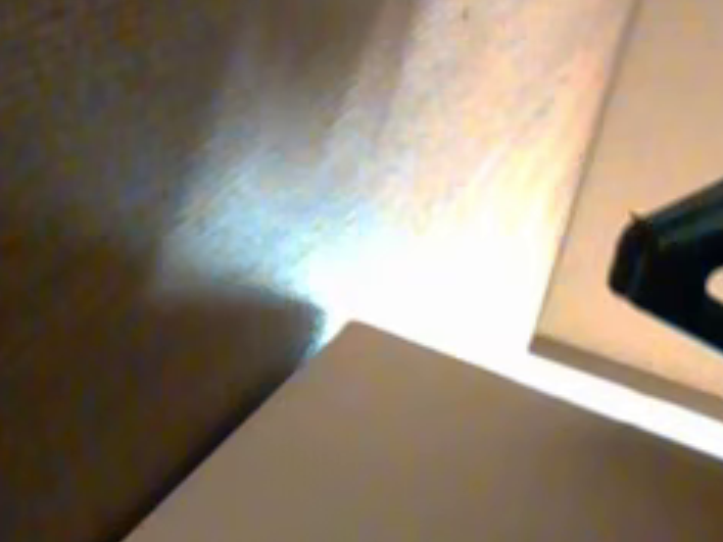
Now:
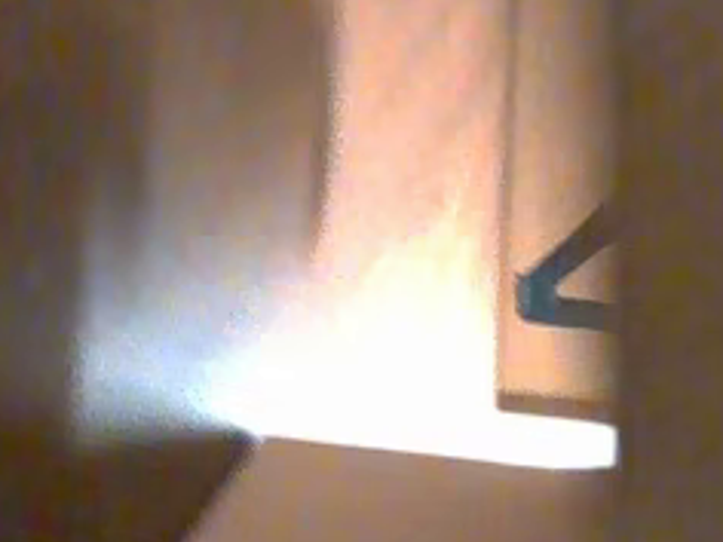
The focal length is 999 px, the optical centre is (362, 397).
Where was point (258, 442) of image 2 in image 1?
[334, 335]
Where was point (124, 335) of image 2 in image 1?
[240, 172]
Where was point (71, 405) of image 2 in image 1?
[164, 240]
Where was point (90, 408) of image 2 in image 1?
[183, 249]
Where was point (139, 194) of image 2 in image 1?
[296, 6]
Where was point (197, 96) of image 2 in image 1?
out of view
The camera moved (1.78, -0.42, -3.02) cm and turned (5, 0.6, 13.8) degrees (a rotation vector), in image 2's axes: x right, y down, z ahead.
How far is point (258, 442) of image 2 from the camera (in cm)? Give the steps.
Same point in image 1: (334, 335)
Lens distortion: small
With the camera's turn undone = (334, 335) rotated by (-5, -0.6, -13.8) degrees = (320, 431)
Shift in x = 320 - 258 = 62 px
Pixels from centre = 320 - 362 = -42 px
Depth = (focal length * move right - pixels from centre * move ahead) / shift = (999 * 1.78 - (-42) * (-3.02)) / 62 = (1778.22 - 126.84) / 62 = 1651.38 / 62 = 26.6 cm
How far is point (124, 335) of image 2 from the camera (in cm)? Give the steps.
Same point in image 1: (240, 172)
Lens distortion: small
With the camera's turn undone = (240, 172) rotated by (-5, -0.6, -13.8) degrees = (192, 297)
Shift in x = 192 - 124 = 68 px
Pixels from centre = 192 - 362 = -170 px
Depth = (focal length * move right - pixels from centre * move ahead) / shift = (999 * 1.78 - (-170) * (-3.02)) / 68 = (1778.22 - 513.4) / 68 = 1264.82 / 68 = 18.6 cm
